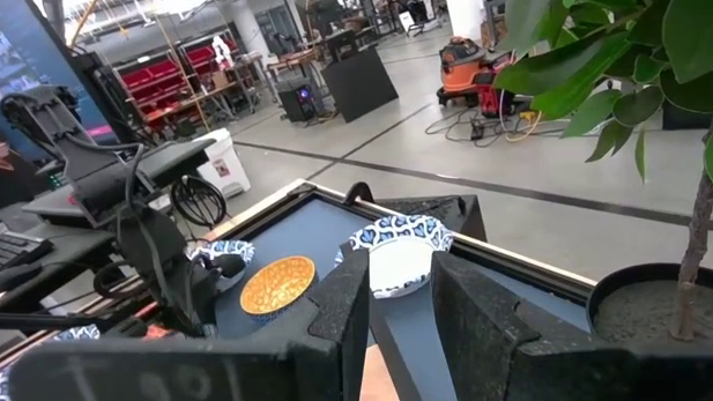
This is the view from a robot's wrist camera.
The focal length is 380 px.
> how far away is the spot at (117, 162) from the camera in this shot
approx. 49 centimeters
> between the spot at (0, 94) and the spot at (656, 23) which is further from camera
the spot at (0, 94)
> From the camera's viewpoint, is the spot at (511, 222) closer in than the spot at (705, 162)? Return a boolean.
false
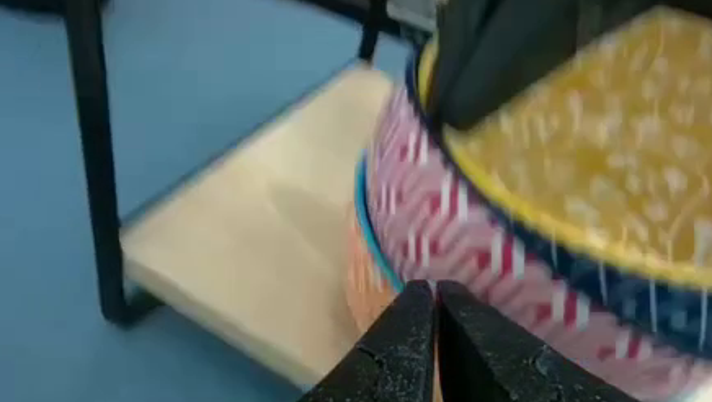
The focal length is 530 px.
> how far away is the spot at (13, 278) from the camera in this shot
approx. 21 centimeters
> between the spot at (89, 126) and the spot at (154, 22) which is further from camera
the spot at (154, 22)
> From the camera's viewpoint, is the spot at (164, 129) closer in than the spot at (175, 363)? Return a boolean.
false
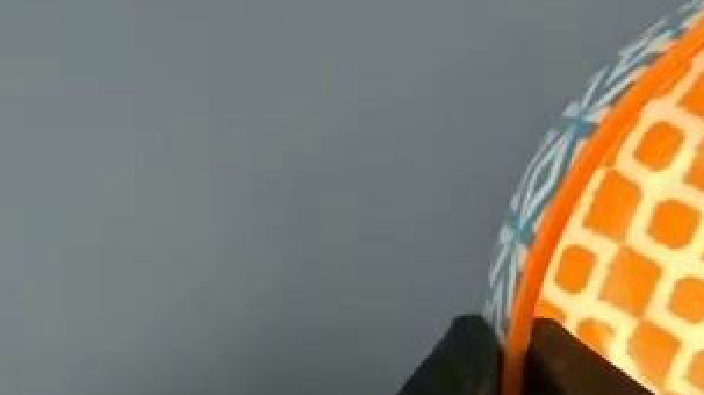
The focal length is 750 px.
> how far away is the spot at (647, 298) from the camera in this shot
approx. 14 centimeters
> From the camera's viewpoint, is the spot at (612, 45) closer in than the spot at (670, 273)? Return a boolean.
false
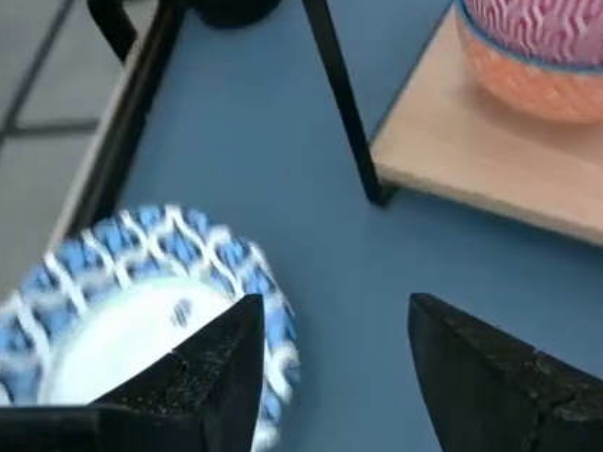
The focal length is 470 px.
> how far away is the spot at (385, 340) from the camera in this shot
approx. 25 centimeters
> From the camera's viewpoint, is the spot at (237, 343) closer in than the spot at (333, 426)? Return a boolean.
true
